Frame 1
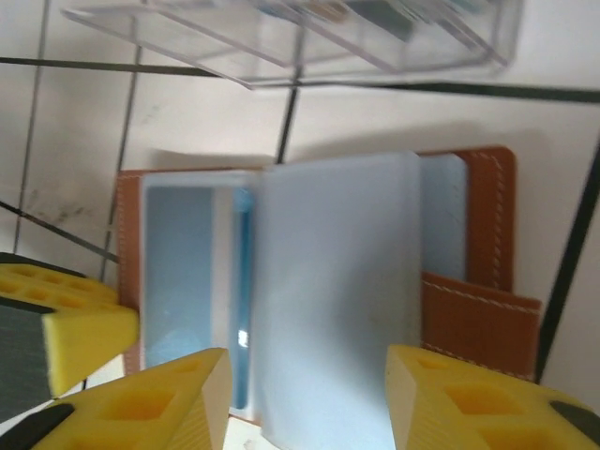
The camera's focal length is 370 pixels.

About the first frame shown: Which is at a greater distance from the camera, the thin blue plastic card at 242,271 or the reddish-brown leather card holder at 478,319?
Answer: The thin blue plastic card
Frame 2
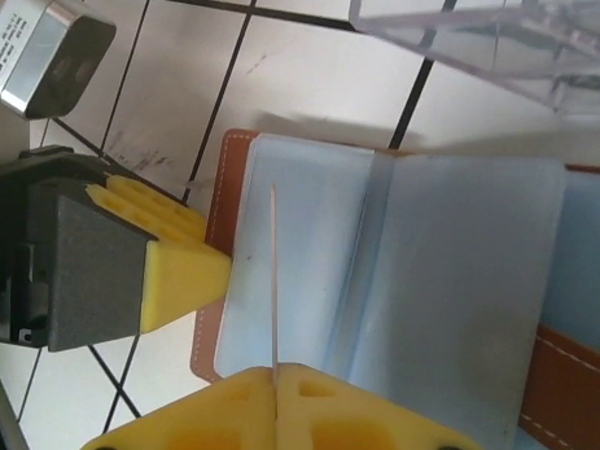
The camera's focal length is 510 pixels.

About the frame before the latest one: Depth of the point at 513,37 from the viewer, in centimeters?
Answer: 10.6 centimeters
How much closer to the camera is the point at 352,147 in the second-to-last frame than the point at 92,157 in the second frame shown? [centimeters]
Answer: 8.6 centimeters
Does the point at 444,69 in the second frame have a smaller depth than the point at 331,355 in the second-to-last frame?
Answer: No
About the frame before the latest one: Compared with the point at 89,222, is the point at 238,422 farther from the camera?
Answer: No
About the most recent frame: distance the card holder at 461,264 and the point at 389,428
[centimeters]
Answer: 7.2 centimeters
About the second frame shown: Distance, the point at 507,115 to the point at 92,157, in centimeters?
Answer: 16.4 centimeters
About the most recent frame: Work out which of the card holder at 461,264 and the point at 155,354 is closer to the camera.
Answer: The card holder at 461,264
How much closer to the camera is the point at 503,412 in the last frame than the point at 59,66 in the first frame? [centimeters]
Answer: 10.4 centimeters
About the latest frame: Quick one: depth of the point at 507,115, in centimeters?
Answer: 14.7 centimeters
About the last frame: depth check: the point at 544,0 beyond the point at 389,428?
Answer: Yes
